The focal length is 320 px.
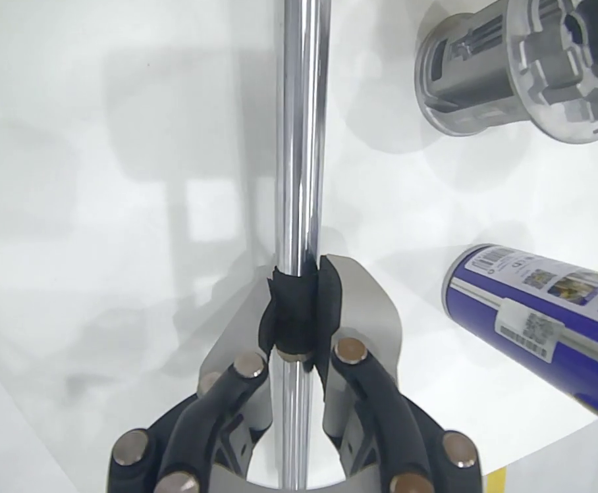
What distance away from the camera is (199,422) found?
0.067 meters

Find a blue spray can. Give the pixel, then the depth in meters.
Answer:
(588, 339), 0.087 meters

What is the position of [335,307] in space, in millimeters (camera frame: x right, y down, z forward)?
(11, 21, 98)

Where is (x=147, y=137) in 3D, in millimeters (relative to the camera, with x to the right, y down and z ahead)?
(-55, -37, 114)

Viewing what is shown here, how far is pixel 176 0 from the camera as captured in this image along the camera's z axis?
107mm

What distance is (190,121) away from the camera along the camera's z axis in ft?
0.381

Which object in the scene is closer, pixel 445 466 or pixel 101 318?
pixel 445 466

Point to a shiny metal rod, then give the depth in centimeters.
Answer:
(299, 89), 9.6 centimeters

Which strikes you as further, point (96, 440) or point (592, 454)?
point (592, 454)

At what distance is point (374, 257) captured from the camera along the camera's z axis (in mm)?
141

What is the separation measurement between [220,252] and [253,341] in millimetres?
47

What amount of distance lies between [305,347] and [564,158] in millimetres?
154

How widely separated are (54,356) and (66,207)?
0.062 metres

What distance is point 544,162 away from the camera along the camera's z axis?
14.6 cm

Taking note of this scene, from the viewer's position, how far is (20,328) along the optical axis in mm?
120

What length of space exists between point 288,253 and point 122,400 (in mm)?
100

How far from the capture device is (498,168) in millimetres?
142

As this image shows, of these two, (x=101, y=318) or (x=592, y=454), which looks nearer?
(x=101, y=318)

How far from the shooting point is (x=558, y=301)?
3.89 inches
